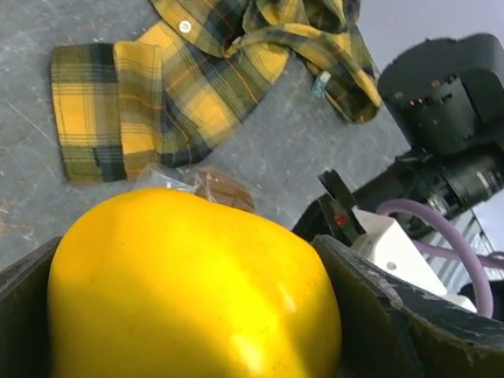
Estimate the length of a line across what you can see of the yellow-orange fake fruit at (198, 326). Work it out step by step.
Actual size ~ 6.7 cm
Opposite edges: (49, 326), (340, 326)
Apparent size = 340 - 49 = 291 px
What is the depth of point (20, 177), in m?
0.362
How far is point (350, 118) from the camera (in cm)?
62.6
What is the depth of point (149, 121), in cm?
40.6
